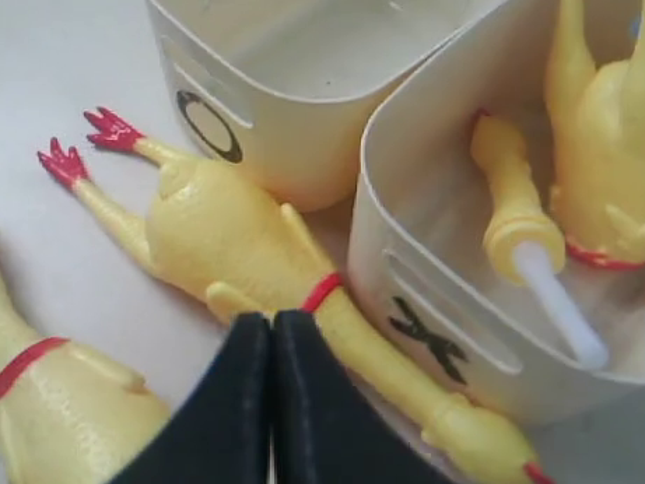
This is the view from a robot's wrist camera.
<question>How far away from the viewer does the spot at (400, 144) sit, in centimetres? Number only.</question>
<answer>39.4</answer>
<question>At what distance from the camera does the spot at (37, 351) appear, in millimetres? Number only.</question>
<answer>360</answer>
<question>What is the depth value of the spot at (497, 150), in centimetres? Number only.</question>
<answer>45.0</answer>
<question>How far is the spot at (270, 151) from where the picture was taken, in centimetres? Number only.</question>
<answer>39.3</answer>
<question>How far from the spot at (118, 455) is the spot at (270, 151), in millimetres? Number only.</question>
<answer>177</answer>
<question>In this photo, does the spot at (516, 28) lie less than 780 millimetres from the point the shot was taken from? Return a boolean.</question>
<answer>true</answer>
